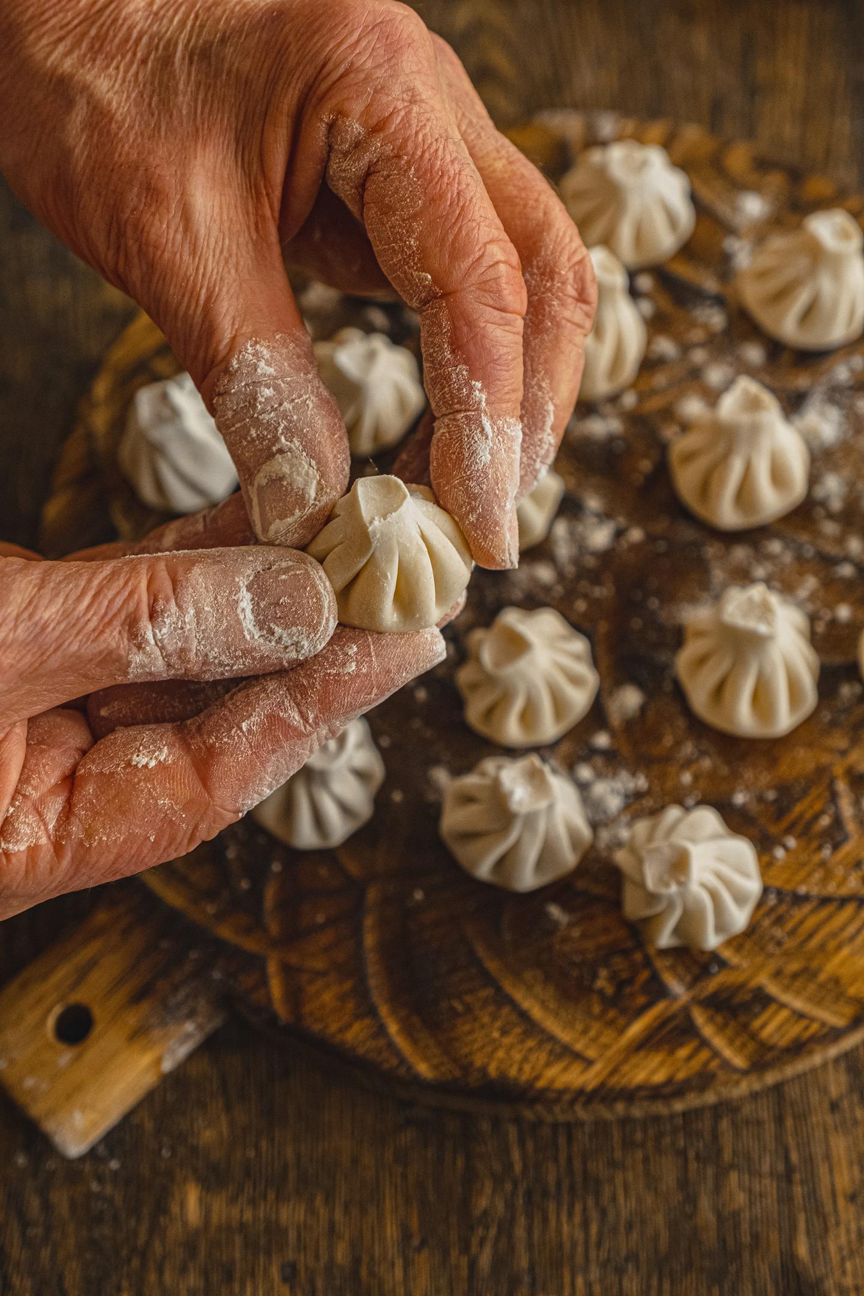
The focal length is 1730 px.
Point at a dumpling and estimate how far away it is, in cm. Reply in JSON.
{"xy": [393, 556], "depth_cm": 30.4}
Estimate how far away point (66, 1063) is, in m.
0.36
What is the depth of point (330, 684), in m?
0.31
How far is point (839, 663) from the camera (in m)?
0.41
